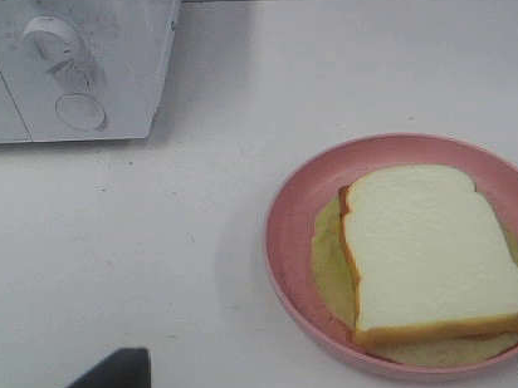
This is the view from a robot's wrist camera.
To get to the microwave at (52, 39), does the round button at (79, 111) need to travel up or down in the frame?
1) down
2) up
2)
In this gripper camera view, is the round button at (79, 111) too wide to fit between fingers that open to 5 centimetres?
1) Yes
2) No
2)
